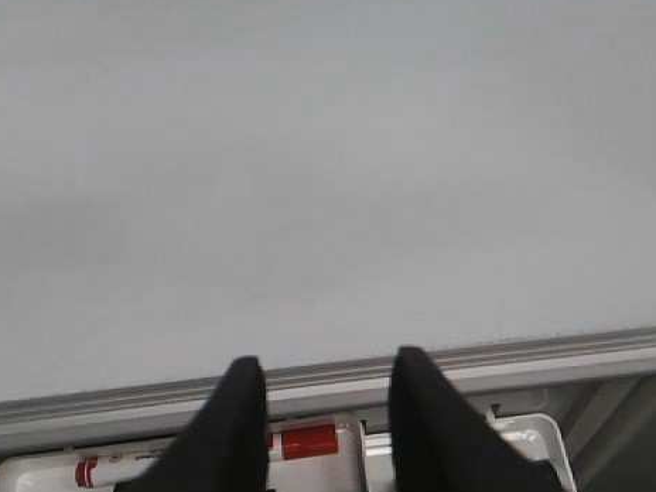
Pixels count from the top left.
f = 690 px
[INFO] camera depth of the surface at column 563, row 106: 21.8cm
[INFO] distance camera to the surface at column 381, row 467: 39.6cm
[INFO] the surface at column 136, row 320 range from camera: 24.0cm
